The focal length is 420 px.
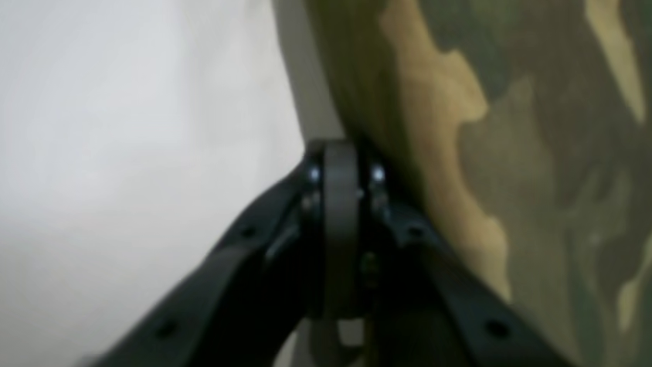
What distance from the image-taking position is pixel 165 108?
0.12 metres

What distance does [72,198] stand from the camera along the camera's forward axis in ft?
0.38

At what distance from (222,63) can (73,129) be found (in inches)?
1.74

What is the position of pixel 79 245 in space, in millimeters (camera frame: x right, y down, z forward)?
(-66, 17, 114)

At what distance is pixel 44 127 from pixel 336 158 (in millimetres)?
80

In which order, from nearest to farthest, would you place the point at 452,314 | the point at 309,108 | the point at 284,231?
the point at 452,314, the point at 284,231, the point at 309,108

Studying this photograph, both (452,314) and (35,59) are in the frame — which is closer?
(452,314)

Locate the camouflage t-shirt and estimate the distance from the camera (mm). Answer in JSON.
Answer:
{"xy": [592, 141], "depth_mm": 151}

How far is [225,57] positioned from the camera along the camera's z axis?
4.81 inches

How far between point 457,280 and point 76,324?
9.9cm

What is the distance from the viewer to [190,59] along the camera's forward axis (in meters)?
0.12

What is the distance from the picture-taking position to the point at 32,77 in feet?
0.38

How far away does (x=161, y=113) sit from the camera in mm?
119

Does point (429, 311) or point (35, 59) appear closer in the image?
point (429, 311)

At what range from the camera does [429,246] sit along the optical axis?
84 mm

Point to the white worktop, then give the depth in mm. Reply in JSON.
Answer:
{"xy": [28, 141], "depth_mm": 114}

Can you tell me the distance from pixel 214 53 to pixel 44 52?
1.76 inches

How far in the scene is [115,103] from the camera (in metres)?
0.12

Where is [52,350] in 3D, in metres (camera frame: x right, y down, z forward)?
(-0.072, 0.044, 0.111)
